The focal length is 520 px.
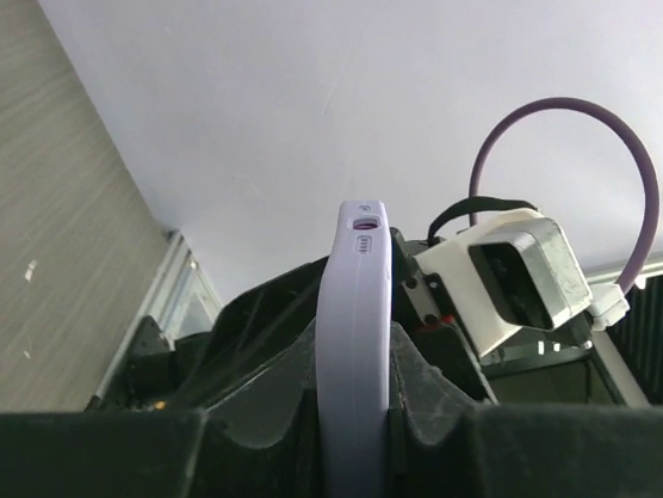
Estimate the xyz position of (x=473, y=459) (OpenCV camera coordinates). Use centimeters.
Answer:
(0.9, 1.4, 3.3)

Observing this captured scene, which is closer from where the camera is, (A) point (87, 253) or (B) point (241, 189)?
(A) point (87, 253)

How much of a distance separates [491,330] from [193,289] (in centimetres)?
75.5

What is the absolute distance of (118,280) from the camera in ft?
2.337

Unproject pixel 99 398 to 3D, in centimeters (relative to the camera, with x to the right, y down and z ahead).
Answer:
(-27.0, 17.4, 61.2)

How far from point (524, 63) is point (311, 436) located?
79.0 centimetres

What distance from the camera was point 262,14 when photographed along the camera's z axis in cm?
72.3

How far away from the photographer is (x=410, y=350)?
107mm

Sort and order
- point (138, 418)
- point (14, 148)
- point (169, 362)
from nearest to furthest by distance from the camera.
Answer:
point (138, 418)
point (14, 148)
point (169, 362)

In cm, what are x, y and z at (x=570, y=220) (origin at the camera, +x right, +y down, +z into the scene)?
(42.8, -5.1, 89.6)

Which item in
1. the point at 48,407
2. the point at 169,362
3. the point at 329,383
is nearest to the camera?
the point at 329,383

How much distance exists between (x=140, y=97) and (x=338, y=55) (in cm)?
30.1

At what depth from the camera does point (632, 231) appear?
2.979 ft

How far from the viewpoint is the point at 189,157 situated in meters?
0.838

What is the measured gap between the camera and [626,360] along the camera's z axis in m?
4.583

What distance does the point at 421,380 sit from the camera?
0.090 m

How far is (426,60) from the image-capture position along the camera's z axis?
2.465 feet

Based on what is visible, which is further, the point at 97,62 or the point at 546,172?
the point at 546,172

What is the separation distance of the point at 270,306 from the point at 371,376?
17.0 centimetres

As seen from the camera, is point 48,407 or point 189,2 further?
point 189,2

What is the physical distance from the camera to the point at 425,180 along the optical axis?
85.6 centimetres

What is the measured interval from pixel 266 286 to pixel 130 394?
0.490 m

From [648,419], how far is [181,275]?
0.899 m
